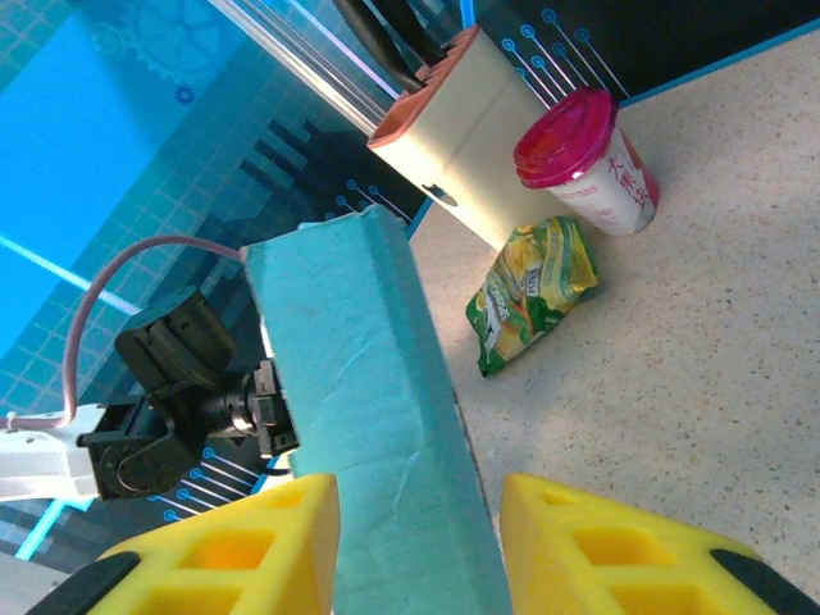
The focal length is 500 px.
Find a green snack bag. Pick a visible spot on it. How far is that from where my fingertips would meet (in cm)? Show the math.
Where the fingertips would meet: pixel (419, 499), depth ≈ 9.3 cm
Green snack bag: pixel (542, 272), depth ≈ 42.8 cm
Forward = object depth - fingertip depth = 42.8 - 9.3 = 33.5 cm
Right of the fingertips ≈ 11.0 cm
Down from the fingertips ≈ -6.9 cm
Distance = sqrt(forward^2 + right^2 + down^2) = sqrt(33.5^2 + 11.0^2 + (-6.9)^2) = 35.9 cm
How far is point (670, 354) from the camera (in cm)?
34.1
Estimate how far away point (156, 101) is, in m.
0.76
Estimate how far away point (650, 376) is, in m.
0.34
